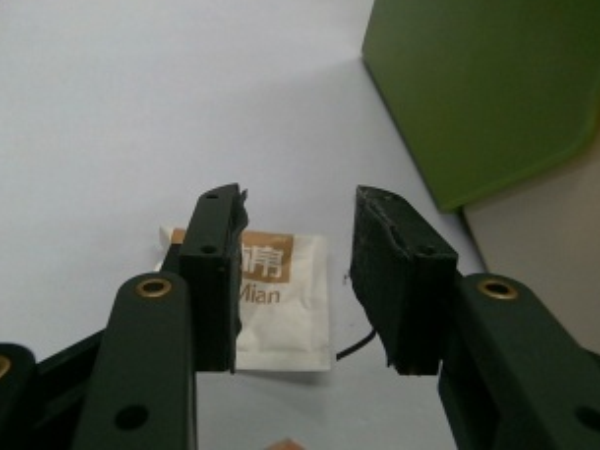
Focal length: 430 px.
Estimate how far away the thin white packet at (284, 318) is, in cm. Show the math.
Actual span ≈ 4.6 cm
Edge pixels: (284, 234), (284, 370)
Span in pixels = 370 - 234 = 136 px
Distance from the camera = focal length × actual span / span in pixels = 430 × 4.6 / 136 = 14.5 cm
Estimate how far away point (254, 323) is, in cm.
14.0
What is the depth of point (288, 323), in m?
0.140
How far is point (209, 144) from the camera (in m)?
0.197
